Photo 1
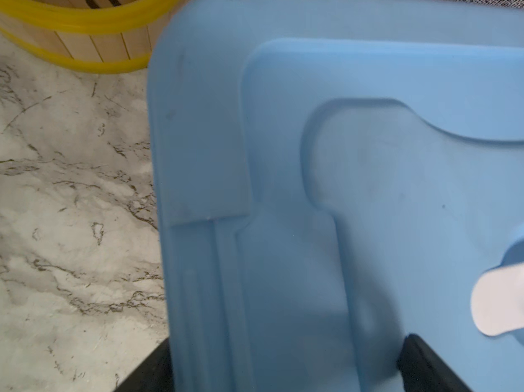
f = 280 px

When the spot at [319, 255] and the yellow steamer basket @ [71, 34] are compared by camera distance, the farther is the yellow steamer basket @ [71, 34].
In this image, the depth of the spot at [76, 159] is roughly 230 mm.
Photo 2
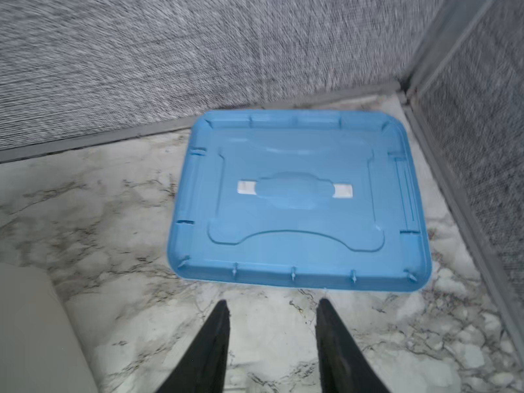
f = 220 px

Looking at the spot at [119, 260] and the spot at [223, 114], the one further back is the spot at [223, 114].
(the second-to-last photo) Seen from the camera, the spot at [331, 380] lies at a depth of 87 mm.
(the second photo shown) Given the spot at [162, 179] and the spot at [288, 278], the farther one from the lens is the spot at [162, 179].
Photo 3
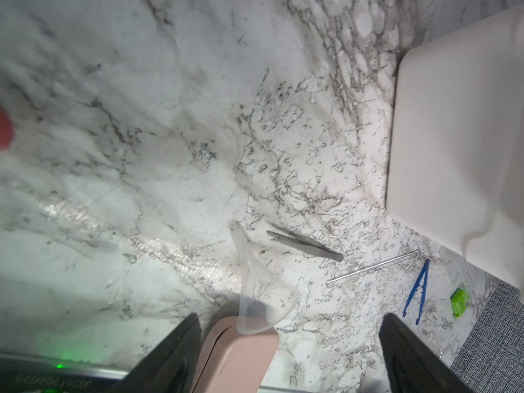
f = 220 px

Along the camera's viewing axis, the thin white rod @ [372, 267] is 301 mm out.
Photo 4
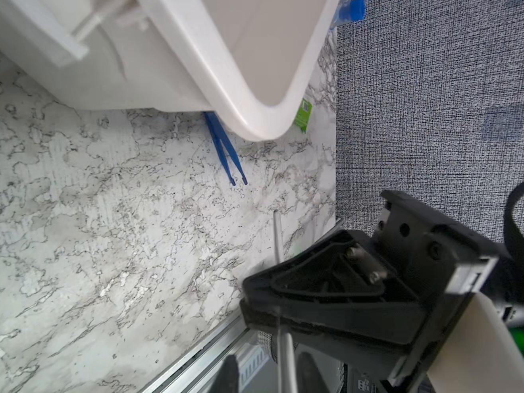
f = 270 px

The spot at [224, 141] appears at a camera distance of 322 mm.
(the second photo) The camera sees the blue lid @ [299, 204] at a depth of 316 mm.
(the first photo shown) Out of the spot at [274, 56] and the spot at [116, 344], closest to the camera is the spot at [274, 56].
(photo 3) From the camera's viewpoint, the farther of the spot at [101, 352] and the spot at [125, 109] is the spot at [101, 352].
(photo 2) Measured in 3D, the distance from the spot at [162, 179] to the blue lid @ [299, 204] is 215 mm.
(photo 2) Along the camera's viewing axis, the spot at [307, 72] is 364 mm out.
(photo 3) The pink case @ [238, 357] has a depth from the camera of 199 mm.
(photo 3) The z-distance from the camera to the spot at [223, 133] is 183 mm.
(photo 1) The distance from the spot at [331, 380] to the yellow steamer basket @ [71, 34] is 226 mm.
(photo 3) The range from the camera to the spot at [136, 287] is 188 mm.
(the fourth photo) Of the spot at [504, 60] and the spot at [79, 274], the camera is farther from the spot at [504, 60].
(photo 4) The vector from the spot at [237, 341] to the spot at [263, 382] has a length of 124 mm.
